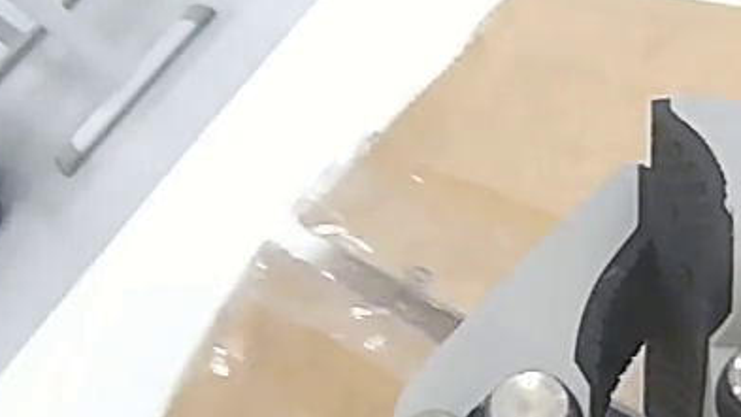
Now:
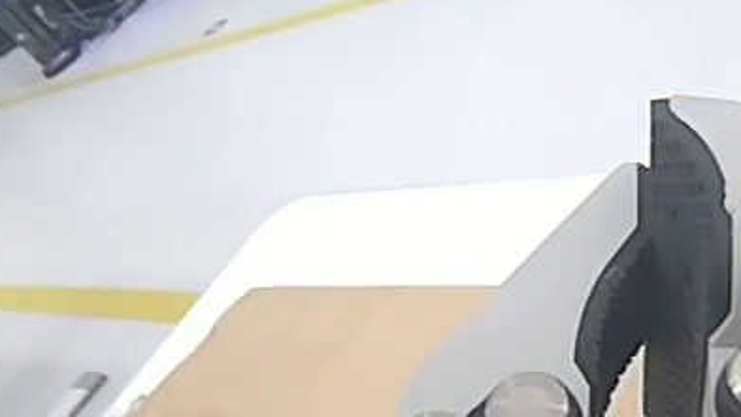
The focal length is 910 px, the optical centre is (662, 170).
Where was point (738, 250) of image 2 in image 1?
moved
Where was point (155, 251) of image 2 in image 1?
out of view
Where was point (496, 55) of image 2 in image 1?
out of view
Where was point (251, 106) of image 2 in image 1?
out of view
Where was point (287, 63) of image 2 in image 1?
out of view
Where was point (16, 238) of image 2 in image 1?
out of view
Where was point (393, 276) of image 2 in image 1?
out of view
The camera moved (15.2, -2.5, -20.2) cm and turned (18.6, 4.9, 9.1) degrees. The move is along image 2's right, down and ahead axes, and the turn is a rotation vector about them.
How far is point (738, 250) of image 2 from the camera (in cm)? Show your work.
In image 1: it moved, so can't triangulate
Depth ≈ 9.7 cm
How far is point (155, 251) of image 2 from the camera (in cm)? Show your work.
In image 1: out of view, so can't triangulate
Depth ≈ 250.2 cm
